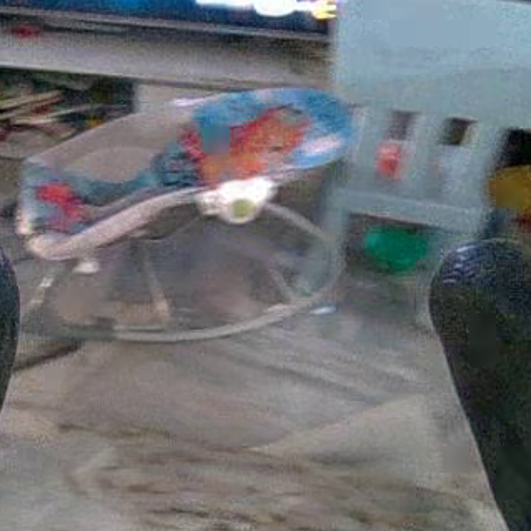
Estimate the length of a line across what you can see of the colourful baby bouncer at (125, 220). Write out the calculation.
True size ≈ 47.0 cm
Edge pixels: (18, 226), (291, 211)
Size in the image = sqrt((291 - 18)^2 + (226 - 211)^2) = 273 px
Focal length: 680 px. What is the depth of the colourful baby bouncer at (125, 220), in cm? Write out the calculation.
Depth = focal length * true size / size in the image = 680 * 47.0 / 273 = 117.1 cm
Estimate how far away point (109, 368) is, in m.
1.157
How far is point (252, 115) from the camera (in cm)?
135.5
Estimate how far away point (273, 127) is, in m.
1.316
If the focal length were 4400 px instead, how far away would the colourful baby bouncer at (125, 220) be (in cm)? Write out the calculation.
Depth = focal length * true size / size in the image = 4400 * 47.0 / 273 = 757.5 cm
